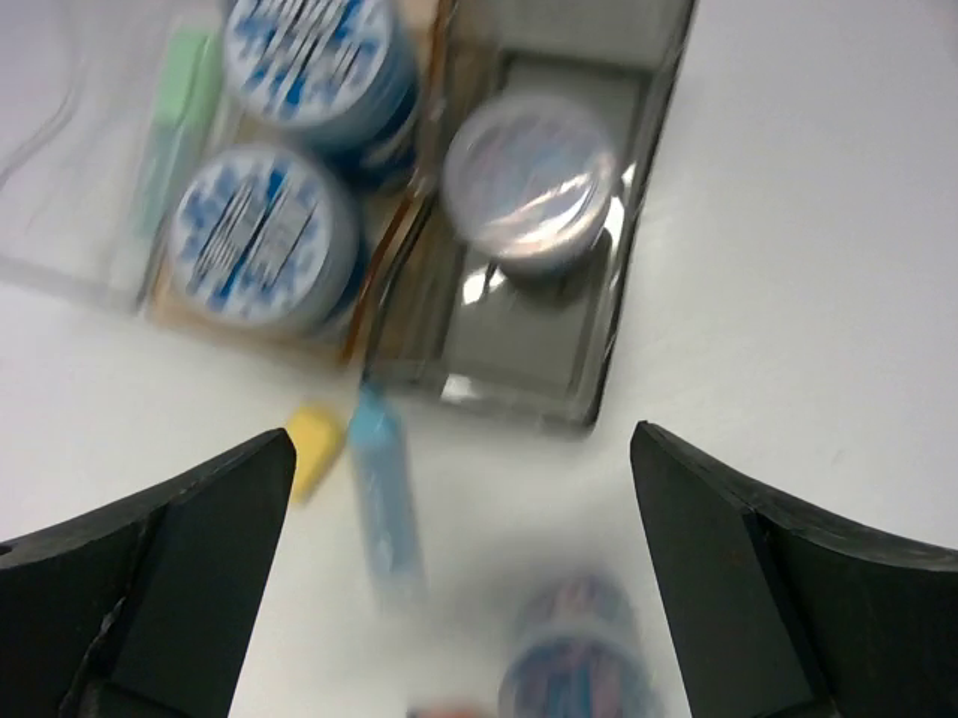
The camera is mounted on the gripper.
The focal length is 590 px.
**The yellow eraser: still ahead of the fingertips after they advance 140mm in the direction they face? Answer yes or no.**
No

**Left or right of the claw is the yellow eraser?**
left

